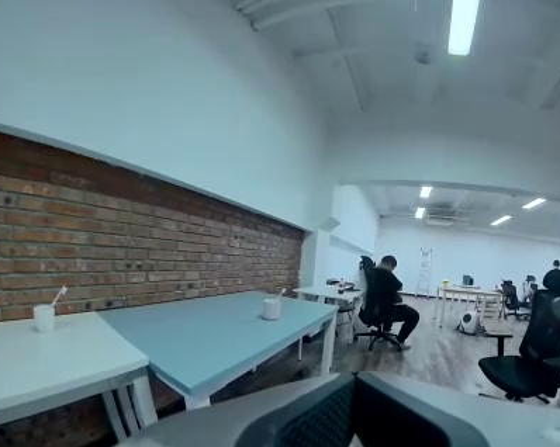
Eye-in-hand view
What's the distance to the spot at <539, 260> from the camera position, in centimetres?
281 centimetres

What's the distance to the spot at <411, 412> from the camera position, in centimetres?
5 centimetres

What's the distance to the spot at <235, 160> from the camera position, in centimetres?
148 centimetres

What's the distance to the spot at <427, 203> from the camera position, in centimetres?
466 centimetres

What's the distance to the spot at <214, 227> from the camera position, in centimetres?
151 centimetres

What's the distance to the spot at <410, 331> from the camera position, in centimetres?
200 centimetres

